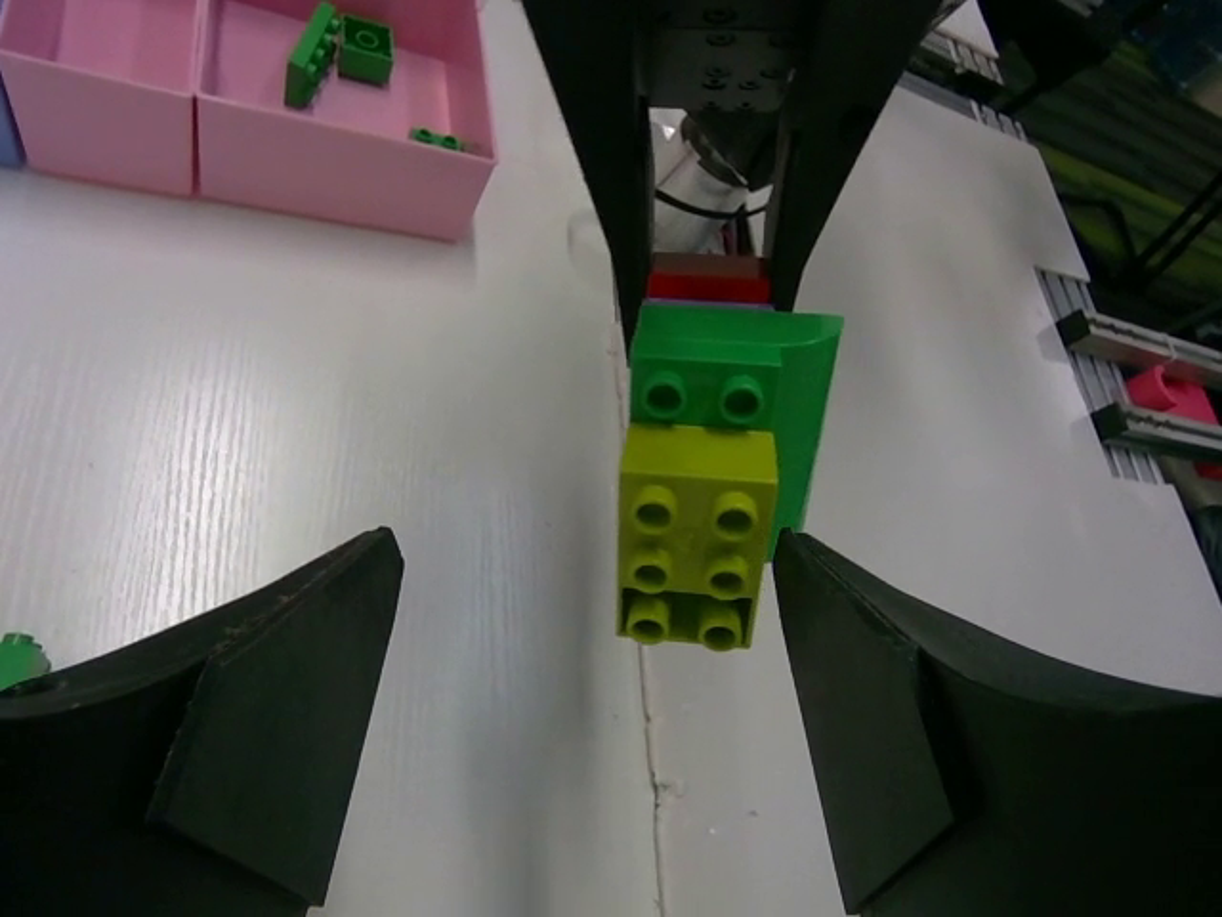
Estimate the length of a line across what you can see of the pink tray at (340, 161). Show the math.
True size: about 15.5 cm
Opposite edges: (199, 120), (489, 120)
Size in the image = 489 - 199 = 290 px
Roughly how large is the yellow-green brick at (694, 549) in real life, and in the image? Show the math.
True size: about 4.8 cm
Opposite edges: (690, 641), (701, 429)
Size in the image = sqrt((701 - 690)^2 + (641 - 429)^2) = 212 px
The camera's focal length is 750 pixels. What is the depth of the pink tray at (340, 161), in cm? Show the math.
Distance = focal length * true size / size in the image = 750 * 15.5 / 290 = 40.1 cm
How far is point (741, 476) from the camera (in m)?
0.148
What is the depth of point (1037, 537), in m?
0.598
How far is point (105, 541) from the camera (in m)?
0.321
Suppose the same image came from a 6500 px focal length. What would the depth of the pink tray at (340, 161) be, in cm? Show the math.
Distance = focal length * true size / size in the image = 6500 * 15.5 / 290 = 347.4 cm
